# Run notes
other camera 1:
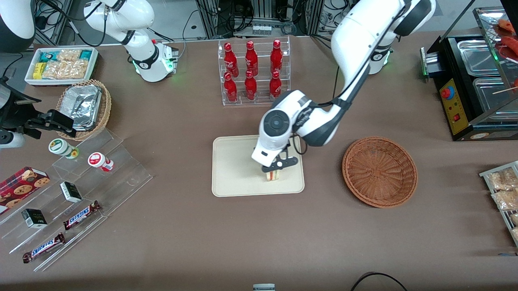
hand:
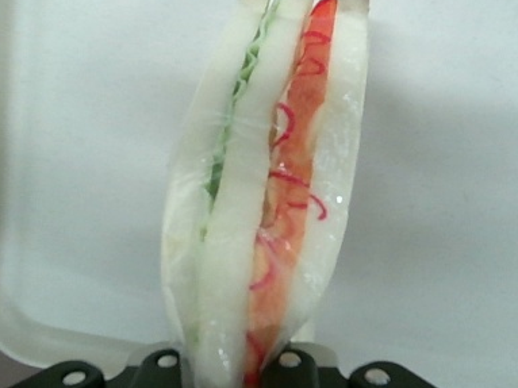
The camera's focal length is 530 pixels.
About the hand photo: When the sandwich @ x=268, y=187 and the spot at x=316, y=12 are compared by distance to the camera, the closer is the sandwich @ x=268, y=187.
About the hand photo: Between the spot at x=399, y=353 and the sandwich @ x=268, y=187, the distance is 19 centimeters.
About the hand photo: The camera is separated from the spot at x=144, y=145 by 26 centimeters.
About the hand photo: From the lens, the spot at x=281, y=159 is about 14 centimeters away.
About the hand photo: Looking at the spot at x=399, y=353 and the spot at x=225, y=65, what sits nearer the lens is the spot at x=225, y=65.
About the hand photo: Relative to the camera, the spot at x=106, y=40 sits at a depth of 24 centimeters.
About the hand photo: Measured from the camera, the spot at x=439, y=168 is 25 centimeters away.
